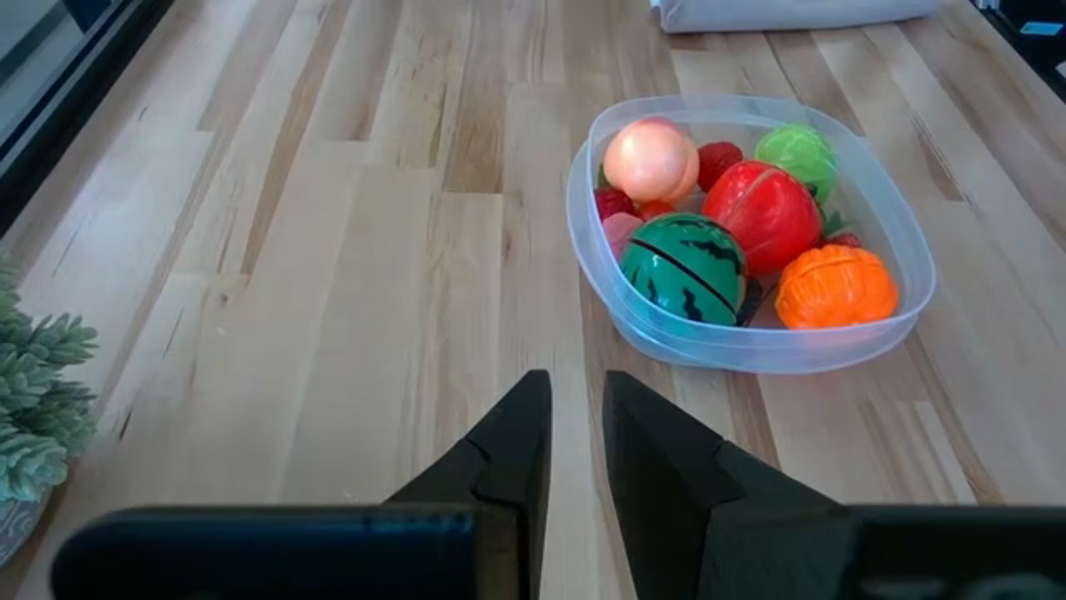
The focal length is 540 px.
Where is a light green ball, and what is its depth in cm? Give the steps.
Location: (797, 154)
Edges: (770, 133), (835, 179)
Apparent size = √((835 − 770)² + (179 − 133)²) = 80 px
Actual size ≈ 4.5 cm
Distance from the camera = focal length × actual size / apparent size = 540 × 4.5 / 80 = 30.4 cm
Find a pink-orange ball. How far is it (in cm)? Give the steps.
Location: (648, 159)
Edges: (603, 161), (698, 161)
Apparent size = 698 − 603 = 95 px
Actual size ≈ 5.2 cm
Distance from the camera = focal length × actual size / apparent size = 540 × 5.2 / 95 = 29.6 cm
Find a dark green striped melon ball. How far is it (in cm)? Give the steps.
Location: (683, 274)
Edges: (625, 249), (746, 279)
Apparent size = √((746 − 625)² + (279 − 249)²) = 125 px
Actual size ≈ 5.7 cm
Distance from the camera = focal length × actual size / apparent size = 540 × 5.7 / 125 = 24.6 cm
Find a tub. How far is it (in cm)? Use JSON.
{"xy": [866, 340], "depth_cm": 24.3}
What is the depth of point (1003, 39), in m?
0.472
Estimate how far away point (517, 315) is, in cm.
28.5
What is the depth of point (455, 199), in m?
0.329
